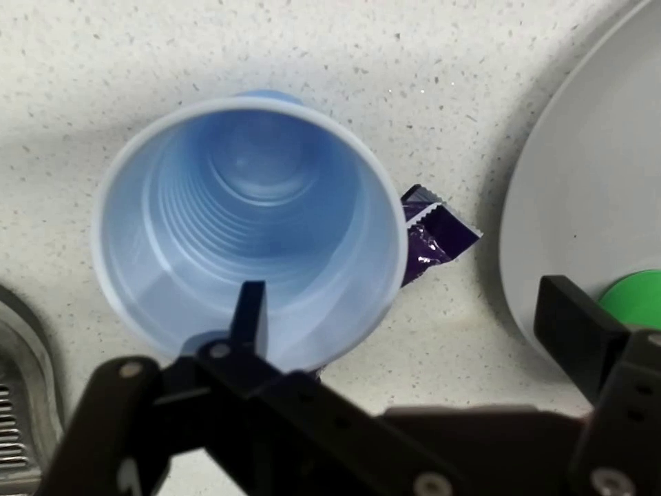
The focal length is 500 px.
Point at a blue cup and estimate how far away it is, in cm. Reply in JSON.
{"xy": [249, 197], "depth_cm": 26.1}
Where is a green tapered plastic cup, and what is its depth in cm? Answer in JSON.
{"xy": [656, 300], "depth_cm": 26.7}
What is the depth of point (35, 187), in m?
0.26
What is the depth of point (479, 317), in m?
0.31
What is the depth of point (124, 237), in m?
0.16
